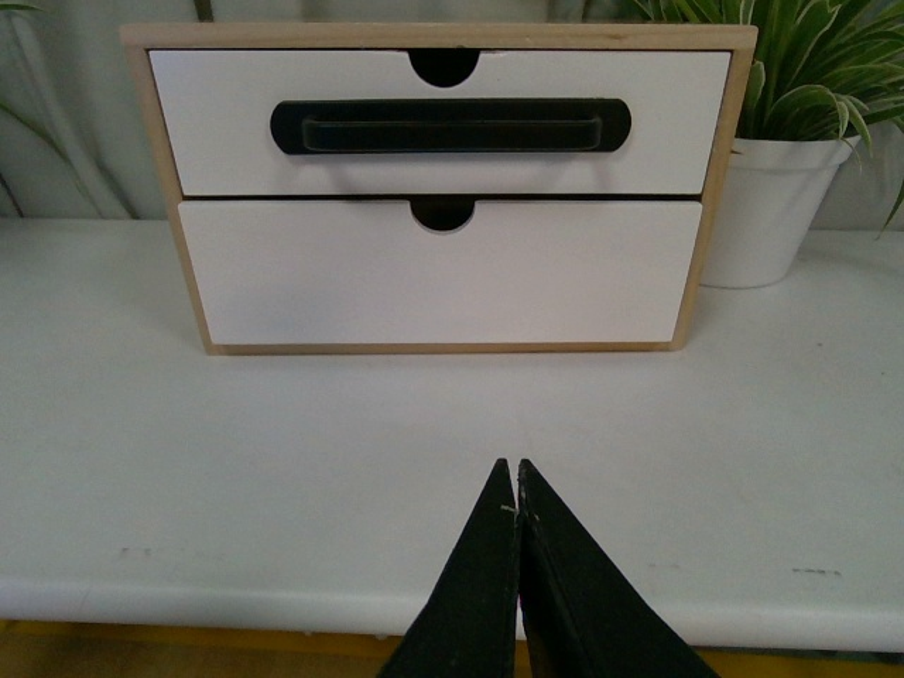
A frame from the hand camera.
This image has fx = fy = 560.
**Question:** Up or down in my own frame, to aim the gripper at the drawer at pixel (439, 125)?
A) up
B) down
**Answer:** A

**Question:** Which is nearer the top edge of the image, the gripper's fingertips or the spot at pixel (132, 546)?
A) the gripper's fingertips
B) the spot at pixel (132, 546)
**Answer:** A

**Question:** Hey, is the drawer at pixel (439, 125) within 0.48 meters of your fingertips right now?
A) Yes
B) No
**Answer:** A

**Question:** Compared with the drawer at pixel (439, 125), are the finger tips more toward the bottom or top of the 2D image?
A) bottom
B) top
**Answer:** A

